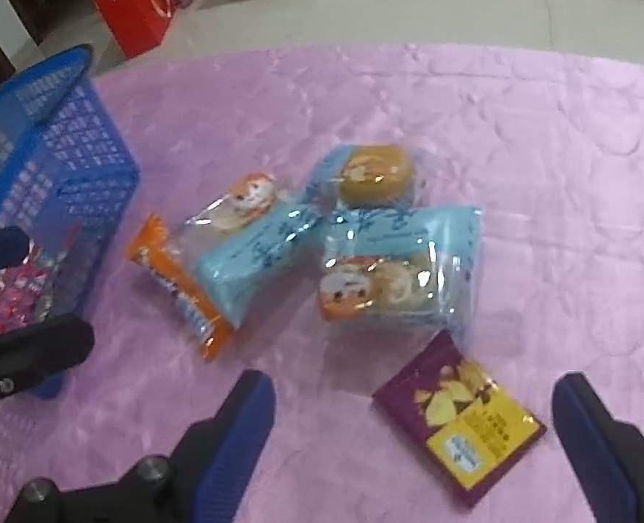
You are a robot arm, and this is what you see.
Less than 10 centimetres from the camera: is that where the spot at (x=638, y=285) is? Answer yes or no. no
Estimate how far from the lens the spot at (x=61, y=380) is. (Unit: cm) 28.7 centimetres
Can you tell me whether the spot at (x=113, y=189) or the spot at (x=524, y=33) is closer to the camera? the spot at (x=113, y=189)
How far into the scene is the spot at (x=214, y=223), counting from the camera in cm? 26.5 centimetres
